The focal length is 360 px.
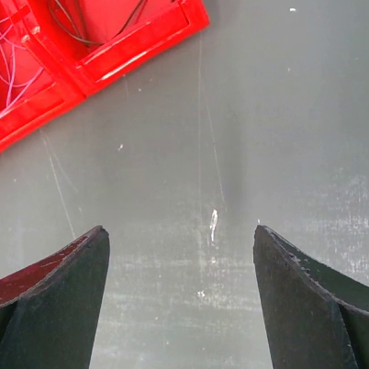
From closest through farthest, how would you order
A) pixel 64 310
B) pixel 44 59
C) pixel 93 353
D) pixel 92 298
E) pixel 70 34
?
1. pixel 64 310
2. pixel 92 298
3. pixel 44 59
4. pixel 70 34
5. pixel 93 353

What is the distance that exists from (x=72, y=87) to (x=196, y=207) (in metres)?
0.145

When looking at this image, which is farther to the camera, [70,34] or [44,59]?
[70,34]

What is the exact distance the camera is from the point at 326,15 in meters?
0.289

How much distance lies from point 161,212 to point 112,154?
0.235 feet

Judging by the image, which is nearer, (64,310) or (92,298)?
(64,310)

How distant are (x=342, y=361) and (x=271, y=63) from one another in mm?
273

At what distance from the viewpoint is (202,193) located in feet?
1.028

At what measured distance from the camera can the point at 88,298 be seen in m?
0.116

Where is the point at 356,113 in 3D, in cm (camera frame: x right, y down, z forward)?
(13.7, -5.7, 28.3)

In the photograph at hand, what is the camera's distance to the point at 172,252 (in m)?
0.320

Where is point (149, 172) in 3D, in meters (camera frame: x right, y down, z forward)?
(-0.032, -0.011, 0.325)

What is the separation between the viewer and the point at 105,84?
30.9 centimetres

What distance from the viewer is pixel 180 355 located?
12.52 inches

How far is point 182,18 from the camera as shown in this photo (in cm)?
28.0

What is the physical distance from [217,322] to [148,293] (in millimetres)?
67

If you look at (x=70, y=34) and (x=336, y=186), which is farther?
(x=70, y=34)

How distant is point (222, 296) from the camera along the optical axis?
309 millimetres

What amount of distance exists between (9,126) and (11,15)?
0.093 m

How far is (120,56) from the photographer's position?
0.292 metres

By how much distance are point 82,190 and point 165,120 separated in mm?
103

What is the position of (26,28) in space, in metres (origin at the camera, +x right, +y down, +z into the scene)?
(-0.116, -0.114, 0.264)

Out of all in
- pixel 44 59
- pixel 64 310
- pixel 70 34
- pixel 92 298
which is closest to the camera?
pixel 64 310
